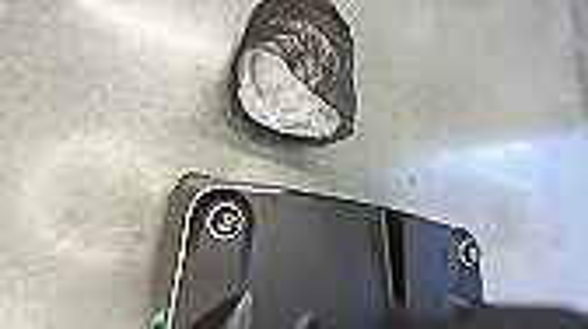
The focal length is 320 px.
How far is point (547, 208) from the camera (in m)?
1.406
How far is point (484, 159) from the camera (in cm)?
124.1
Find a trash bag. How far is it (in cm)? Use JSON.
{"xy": [292, 82], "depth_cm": 65.0}
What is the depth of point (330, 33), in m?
0.677
